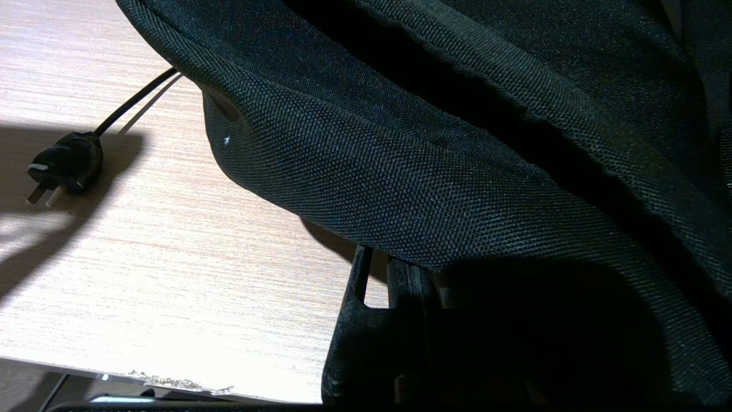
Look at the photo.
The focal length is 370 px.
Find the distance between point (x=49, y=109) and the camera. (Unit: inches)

10.9 in

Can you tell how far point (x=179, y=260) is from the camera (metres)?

0.224 m

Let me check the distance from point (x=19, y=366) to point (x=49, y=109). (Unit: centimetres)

18.4 cm

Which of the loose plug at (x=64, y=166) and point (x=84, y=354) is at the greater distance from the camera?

the loose plug at (x=64, y=166)

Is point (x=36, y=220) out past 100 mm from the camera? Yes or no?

yes

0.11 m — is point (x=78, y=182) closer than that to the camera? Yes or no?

no

